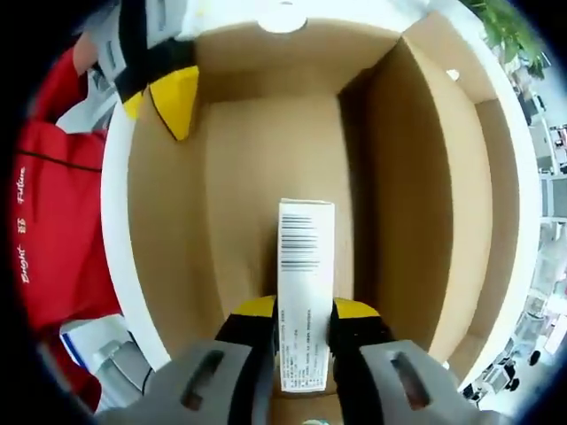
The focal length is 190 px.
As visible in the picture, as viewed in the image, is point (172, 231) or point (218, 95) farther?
point (218, 95)

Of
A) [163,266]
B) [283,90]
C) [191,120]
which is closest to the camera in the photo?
[163,266]

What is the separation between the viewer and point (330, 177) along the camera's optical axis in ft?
0.503

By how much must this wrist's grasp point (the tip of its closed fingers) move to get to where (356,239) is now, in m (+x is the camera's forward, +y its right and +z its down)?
(0.029, 0.039, -0.035)

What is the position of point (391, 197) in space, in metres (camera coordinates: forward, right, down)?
(0.128, 0.070, -0.014)

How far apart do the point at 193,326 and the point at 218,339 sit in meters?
0.064

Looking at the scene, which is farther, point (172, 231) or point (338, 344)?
point (172, 231)

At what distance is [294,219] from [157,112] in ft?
0.345

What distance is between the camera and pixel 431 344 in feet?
0.238

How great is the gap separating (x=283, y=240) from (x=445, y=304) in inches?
3.89

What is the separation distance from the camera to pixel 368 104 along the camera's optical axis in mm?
138

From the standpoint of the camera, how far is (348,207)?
15.5 centimetres

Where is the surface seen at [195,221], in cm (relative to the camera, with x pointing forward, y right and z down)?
(12.9, -8.0, 0.4)

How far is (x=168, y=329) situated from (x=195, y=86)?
0.488 ft

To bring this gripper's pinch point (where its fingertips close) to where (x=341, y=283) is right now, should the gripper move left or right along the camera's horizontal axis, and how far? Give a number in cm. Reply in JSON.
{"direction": "right", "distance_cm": 2.7}

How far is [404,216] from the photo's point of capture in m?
0.113

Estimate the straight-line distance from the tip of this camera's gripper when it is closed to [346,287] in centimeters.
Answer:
4.6

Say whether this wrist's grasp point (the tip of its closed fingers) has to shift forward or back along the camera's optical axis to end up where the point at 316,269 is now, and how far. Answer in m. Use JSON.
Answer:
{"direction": "back", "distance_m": 0.039}

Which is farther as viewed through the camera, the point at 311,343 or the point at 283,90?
the point at 283,90

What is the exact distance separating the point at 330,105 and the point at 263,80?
0.218 feet

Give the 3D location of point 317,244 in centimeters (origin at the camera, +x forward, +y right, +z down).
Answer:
(9.0, 0.9, 1.4)

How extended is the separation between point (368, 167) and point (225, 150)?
0.416 ft

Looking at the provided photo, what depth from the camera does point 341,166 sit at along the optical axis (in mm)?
154

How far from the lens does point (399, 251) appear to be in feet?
0.396

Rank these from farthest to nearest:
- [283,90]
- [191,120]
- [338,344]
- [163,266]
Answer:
[283,90] > [191,120] > [163,266] > [338,344]

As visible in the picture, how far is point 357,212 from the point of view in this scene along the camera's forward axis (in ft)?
0.512

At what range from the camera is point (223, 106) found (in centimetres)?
14.3
